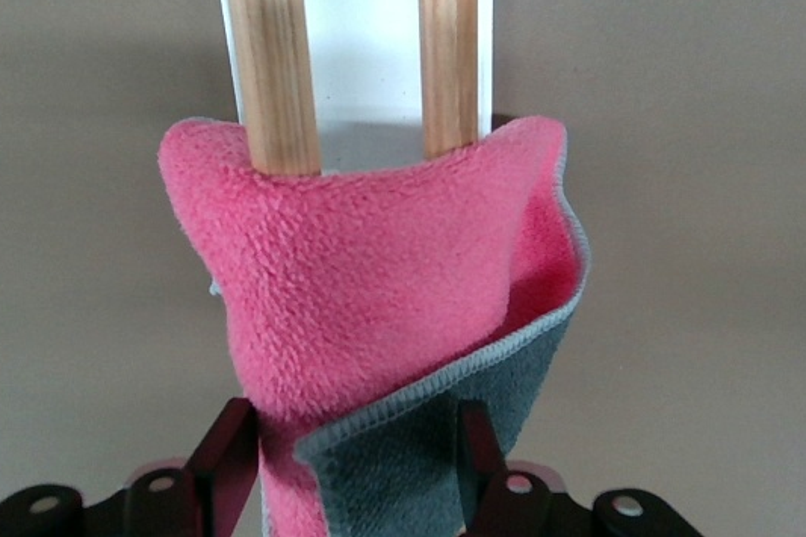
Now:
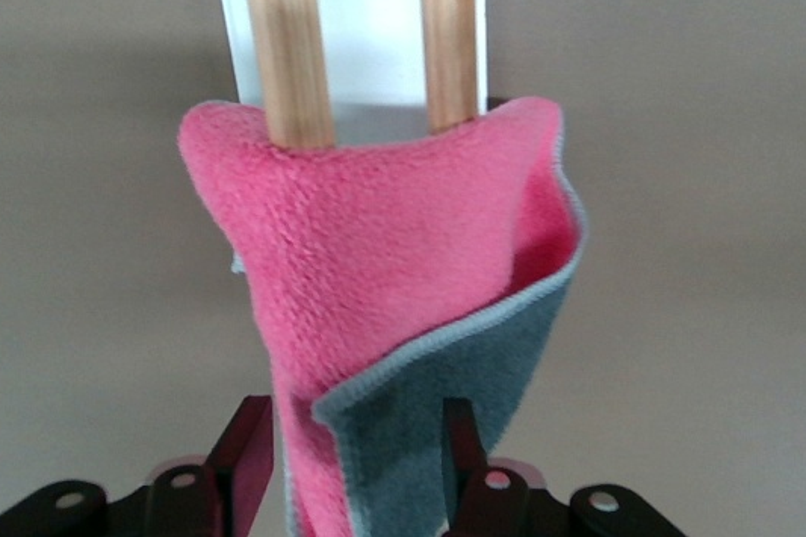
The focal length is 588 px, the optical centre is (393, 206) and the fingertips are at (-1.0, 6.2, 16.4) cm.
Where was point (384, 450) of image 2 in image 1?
[371, 493]
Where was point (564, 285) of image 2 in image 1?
[568, 317]
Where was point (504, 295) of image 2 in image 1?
[505, 330]
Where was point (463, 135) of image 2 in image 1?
[459, 161]
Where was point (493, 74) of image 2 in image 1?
[499, 93]
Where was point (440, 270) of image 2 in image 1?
[434, 302]
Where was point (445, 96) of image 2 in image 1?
[441, 121]
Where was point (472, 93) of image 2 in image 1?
[471, 117]
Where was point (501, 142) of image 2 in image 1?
[500, 168]
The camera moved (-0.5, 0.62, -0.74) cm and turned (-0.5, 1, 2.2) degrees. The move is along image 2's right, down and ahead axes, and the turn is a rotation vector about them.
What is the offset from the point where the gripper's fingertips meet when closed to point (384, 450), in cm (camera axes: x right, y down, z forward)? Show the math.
Match in image 1: (371, 493)
Lens distortion: small
Corrected for the turn = (371, 493) rotated by (0.5, -1, -2.2) degrees = (372, 488)
Parallax in y = 488 − 450 = 38 px
Pixels from centre = 488 − 206 = 282 px
Depth = (focal length × move down − pixels from centre × move ahead) ÷ parallax = (588 × 0.62 − 282 × (-0.74)) ÷ 38 = (364.56 − (-208.68)) ÷ 38 = 573.24 ÷ 38 = 15.1 cm
Right of the camera = (x − centre x) × depth ÷ focal length = (384 − 393) × 15.1 ÷ 588 = -0.2 cm
Down from the camera = (y − centre y) × depth ÷ focal length = (450 − 206) × 15.1 ÷ 588 = 6.3 cm
Offset = (right, down, depth) − fingertips = (-0.2, 6.3, 15.1) − (-1.0, 6.2, 16.4) = (0.8, 0.1, -1.3) cm
Would closing now pinch that exact spot? yes
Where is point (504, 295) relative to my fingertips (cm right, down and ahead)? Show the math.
Match in image 1: (505, 330)
Lens distortion: small
Corrected for the turn = (505, 330) rotated by (0.5, -1, -2.2) degrees = (499, 320)
Parallax in y = 320 − 295 = 25 px
Pixels from centre = 320 − 206 = 114 px
Depth = (focal length × move down − pixels from centre × move ahead) ÷ parallax = (588 × 0.62 − 114 × (-0.74)) ÷ 25 = (364.56 − (-84.36)) ÷ 25 = 448.92 ÷ 25 = 18.0 cm
Right of the camera = (x − centre x) × depth ÷ focal length = (504 − 393) × 18.0 ÷ 588 = 3.4 cm
Down from the camera = (y − centre y) × depth ÷ focal length = (295 − 206) × 18.0 ÷ 588 = 2.7 cm
Offset = (right, down, depth) − fingertips = (3.4, 2.7, 18.0) − (-1.0, 6.2, 16.4) = (4.4, -3.5, 1.6) cm
Would closing now pinch that exact spot? no
